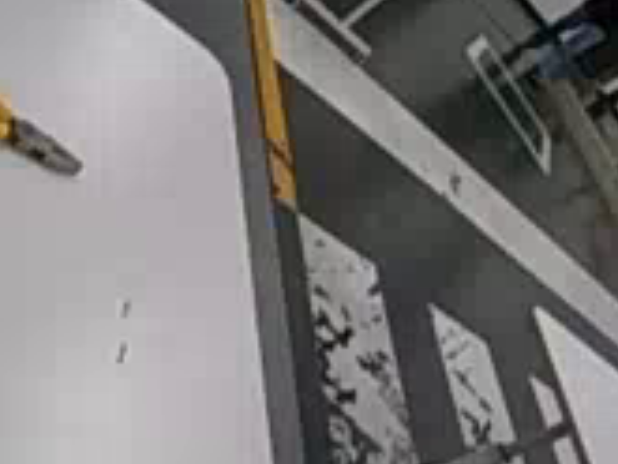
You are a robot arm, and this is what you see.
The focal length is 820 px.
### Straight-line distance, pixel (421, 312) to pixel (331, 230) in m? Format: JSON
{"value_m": 0.48}

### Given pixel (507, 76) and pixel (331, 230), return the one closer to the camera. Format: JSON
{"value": "pixel (331, 230)"}

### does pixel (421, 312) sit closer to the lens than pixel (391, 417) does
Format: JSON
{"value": false}

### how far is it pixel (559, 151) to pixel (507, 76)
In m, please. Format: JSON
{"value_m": 0.75}

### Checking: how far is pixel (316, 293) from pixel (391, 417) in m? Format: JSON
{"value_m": 0.41}

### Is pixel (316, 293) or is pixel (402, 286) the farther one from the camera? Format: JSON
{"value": "pixel (402, 286)"}

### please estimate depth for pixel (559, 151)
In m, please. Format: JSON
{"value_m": 6.90}

